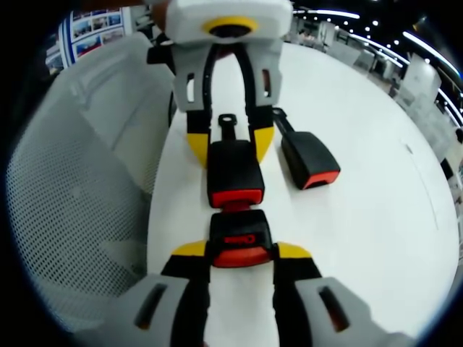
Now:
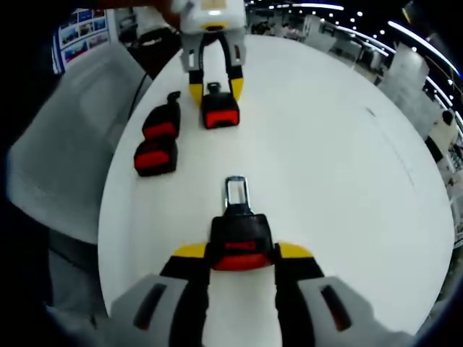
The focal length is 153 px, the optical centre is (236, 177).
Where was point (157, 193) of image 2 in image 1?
[240, 286]
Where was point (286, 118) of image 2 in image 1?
[360, 172]
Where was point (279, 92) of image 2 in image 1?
[344, 130]
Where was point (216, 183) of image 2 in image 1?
hidden
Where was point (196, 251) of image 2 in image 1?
on the gripper
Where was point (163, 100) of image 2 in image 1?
hidden
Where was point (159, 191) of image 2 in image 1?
[243, 285]
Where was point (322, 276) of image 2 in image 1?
on the gripper
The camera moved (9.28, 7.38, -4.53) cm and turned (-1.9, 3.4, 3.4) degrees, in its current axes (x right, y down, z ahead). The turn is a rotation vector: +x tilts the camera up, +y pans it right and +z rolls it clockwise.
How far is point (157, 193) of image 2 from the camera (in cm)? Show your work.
Same point in image 1: (240, 286)
Lens distortion: too large to triangulate
Depth ≈ 15.8 cm
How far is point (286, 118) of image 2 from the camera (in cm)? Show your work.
Same point in image 1: (360, 172)
Lens distortion: too large to triangulate
Depth ≈ 23.2 cm
